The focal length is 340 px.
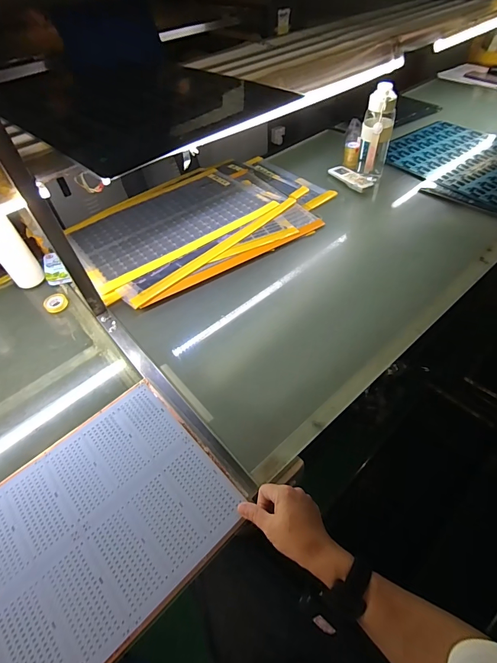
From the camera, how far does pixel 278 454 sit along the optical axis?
0.53 metres

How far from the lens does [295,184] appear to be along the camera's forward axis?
1025 millimetres

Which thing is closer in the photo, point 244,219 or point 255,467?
point 255,467

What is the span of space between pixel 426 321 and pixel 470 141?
84.2 centimetres

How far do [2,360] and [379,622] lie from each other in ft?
2.40

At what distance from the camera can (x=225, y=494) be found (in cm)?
48.8

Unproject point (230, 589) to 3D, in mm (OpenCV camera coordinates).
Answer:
(-28, 396, 521)

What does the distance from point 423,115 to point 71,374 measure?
59.17 inches

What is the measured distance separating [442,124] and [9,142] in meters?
1.36

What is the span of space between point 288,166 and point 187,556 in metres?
1.18

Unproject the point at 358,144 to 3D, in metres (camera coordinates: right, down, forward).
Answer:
(0.329, -0.557, 1.015)

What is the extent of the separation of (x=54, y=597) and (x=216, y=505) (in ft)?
0.72

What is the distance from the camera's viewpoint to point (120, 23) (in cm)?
123.7

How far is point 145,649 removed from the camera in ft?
3.06

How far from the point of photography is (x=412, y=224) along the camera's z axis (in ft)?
3.25

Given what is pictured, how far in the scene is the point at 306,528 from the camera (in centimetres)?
41.2

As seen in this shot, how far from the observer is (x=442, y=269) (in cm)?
82.1

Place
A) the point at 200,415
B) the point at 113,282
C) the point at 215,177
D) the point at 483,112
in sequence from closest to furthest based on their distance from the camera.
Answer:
the point at 200,415, the point at 113,282, the point at 215,177, the point at 483,112

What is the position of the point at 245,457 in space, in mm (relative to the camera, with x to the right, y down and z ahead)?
(-5, 194, 525)

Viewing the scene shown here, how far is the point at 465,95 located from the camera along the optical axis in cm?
170.9

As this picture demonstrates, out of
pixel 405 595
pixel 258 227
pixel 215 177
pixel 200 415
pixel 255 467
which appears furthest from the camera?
pixel 215 177

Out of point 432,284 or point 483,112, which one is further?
point 483,112

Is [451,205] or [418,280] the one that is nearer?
[418,280]
